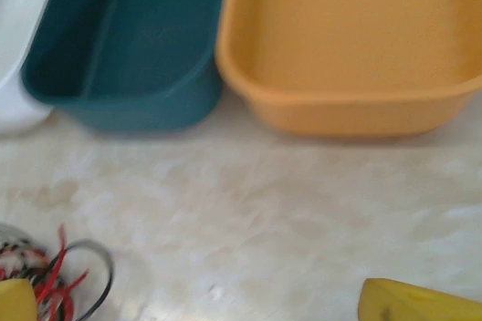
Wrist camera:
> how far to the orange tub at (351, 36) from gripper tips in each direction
12.0 cm to the right, 3.9 cm up and 22.1 cm forward in the hand's frame.
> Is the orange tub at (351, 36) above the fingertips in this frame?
Yes.
